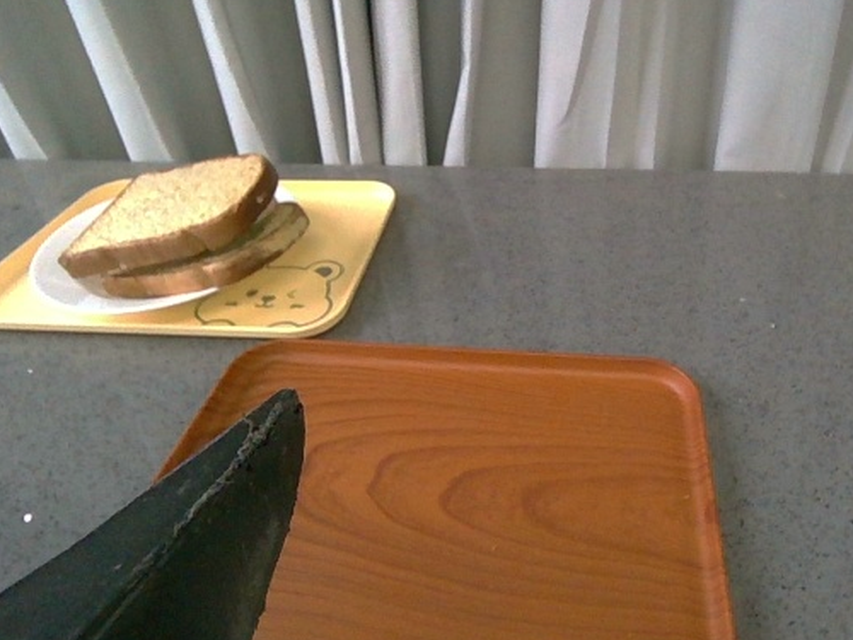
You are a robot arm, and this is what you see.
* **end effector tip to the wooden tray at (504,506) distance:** 29.1 cm
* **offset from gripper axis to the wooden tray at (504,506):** left: 2.2 cm, then down: 23.1 cm
